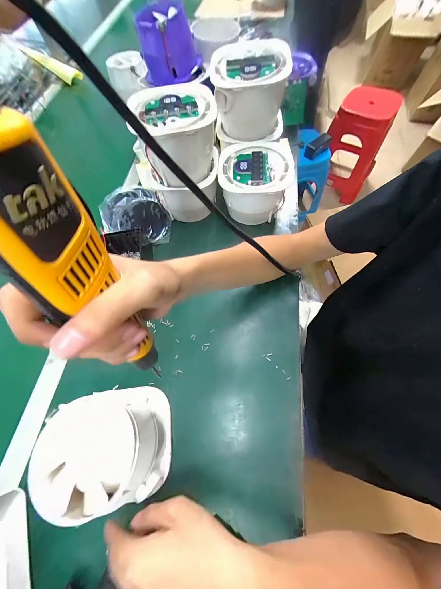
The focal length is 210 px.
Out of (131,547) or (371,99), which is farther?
(371,99)

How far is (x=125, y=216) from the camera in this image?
46.2 cm

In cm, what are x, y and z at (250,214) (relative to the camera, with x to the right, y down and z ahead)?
(6.1, -16.3, 43.3)

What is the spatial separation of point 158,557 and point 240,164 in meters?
0.531

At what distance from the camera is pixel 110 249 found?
1.285ft

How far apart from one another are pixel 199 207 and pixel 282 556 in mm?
500

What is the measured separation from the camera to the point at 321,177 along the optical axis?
111.6cm

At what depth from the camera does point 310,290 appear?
1134mm

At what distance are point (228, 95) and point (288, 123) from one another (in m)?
0.277

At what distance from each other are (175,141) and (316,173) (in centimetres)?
101.6

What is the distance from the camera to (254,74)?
1.181 feet

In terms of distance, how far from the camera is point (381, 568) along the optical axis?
0.215m

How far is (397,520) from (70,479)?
0.499m

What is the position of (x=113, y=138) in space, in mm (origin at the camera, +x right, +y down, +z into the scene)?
(-475, -688, 944)

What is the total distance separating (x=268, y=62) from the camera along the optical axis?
14.65 inches

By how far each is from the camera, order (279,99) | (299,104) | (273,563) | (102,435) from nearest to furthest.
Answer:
(273,563) < (102,435) < (279,99) < (299,104)

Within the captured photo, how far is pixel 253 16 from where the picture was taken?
0.863 m

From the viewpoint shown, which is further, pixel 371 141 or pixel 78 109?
pixel 371 141

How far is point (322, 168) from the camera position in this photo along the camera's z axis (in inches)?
42.20

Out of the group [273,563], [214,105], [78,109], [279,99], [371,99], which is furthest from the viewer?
[371,99]

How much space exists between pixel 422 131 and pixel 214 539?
2.825 m

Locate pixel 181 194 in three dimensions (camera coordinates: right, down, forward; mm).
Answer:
(-73, -186, 397)
